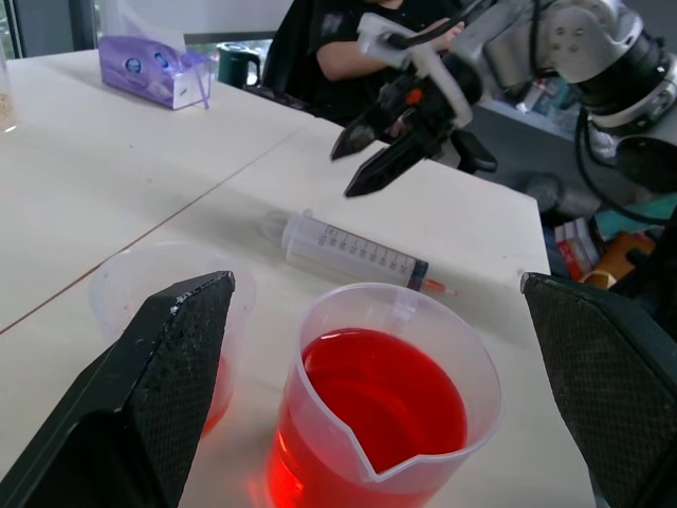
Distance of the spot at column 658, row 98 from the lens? 302 millimeters.
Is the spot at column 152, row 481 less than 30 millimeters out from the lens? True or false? False.
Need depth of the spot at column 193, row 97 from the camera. 629 millimeters.
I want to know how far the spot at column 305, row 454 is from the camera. 170 millimeters.
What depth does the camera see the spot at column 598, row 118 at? 333 millimeters.
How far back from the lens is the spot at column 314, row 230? 383 millimeters.
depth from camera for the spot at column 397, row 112 347 millimeters.
